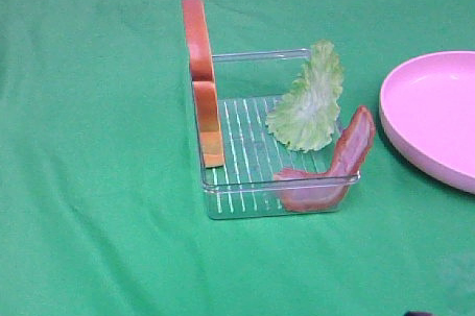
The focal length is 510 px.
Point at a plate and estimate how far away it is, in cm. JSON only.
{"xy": [453, 105], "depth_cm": 54.8}
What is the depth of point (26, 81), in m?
0.600
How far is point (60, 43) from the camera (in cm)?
65.0
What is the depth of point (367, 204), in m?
0.472
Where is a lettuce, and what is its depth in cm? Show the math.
Location: (302, 119)
Opposite edges: (287, 146), (340, 66)
Size in pixels = √((340 - 287)² + (146 - 66)²) = 96 px
Real size ≈ 9.0 cm
Distance from the camera = focal length × real size / size in pixels = 510 × 9.0 / 96 = 47.8 cm
